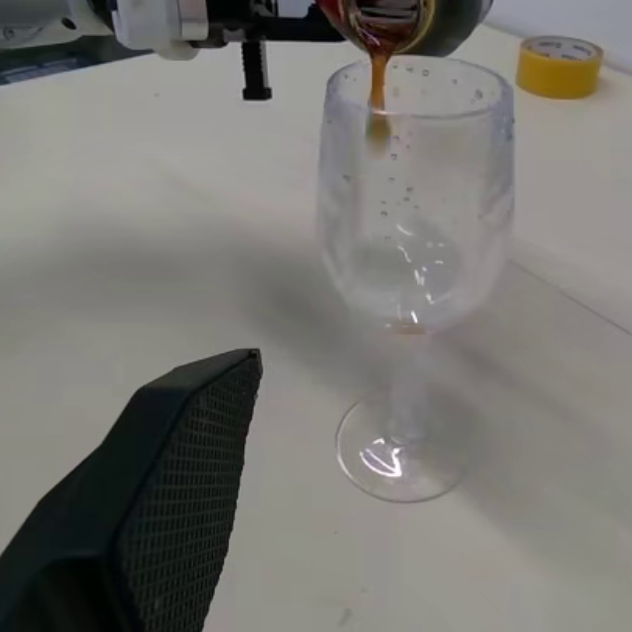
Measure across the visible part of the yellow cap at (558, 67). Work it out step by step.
Actual size ~ 8.3 cm
Edge pixels: (520, 62), (597, 73)
Size in pixels = sqrt((597 - 520)**2 + (73 - 62)**2) = 78 px
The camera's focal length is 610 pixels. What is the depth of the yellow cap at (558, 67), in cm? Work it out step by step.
Distance = focal length * actual size / size in pixels = 610 * 8.3 / 78 = 64.9 cm
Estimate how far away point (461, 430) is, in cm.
31.0
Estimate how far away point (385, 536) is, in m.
0.266
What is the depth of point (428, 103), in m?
0.206
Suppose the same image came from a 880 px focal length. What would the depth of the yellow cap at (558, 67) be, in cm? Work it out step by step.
Distance = focal length * actual size / size in pixels = 880 * 8.3 / 78 = 93.6 cm
